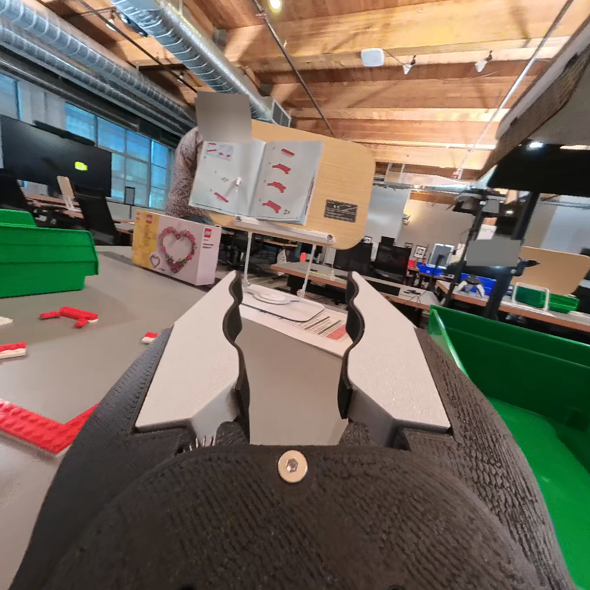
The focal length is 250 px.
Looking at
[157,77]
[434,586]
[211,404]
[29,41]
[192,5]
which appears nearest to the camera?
[434,586]

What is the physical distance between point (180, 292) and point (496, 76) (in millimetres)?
5012

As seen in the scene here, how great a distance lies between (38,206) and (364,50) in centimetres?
410.7

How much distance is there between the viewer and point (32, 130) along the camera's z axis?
4.21 meters

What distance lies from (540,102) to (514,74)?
471.8 centimetres

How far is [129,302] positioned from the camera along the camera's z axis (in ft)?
1.36

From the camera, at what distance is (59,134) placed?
4510 millimetres

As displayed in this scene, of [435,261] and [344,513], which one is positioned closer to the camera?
[344,513]

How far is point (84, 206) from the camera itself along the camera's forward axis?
2158 millimetres

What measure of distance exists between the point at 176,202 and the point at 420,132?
530.8 centimetres

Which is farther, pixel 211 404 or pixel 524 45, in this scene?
pixel 524 45

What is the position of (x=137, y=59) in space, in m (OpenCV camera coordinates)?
(-2.566, -3.850, 4.041)

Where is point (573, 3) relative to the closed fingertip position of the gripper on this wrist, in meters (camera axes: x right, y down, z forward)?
(2.442, -2.539, 2.014)

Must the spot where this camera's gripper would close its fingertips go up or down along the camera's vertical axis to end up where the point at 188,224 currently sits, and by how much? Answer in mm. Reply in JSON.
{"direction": "up", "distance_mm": 147}

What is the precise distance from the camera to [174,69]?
4401 millimetres

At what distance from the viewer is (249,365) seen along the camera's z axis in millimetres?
301

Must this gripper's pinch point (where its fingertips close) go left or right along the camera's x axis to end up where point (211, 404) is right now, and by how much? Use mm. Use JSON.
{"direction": "left", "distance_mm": 22}

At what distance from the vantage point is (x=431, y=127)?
4.70m

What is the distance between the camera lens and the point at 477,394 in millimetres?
68

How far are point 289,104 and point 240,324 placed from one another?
5.65 meters

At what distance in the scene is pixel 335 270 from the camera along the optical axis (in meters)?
2.35

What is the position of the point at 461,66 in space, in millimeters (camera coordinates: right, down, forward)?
(2203, -3030, 3283)

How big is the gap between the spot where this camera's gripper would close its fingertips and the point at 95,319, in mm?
321

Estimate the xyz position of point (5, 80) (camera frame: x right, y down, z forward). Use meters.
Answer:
(-5.326, -3.936, 4.552)

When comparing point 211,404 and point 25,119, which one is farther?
point 25,119

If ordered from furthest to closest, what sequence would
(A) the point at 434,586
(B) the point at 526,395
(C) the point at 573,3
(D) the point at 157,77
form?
(D) the point at 157,77 > (C) the point at 573,3 > (B) the point at 526,395 > (A) the point at 434,586

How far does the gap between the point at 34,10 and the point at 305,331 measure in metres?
5.42
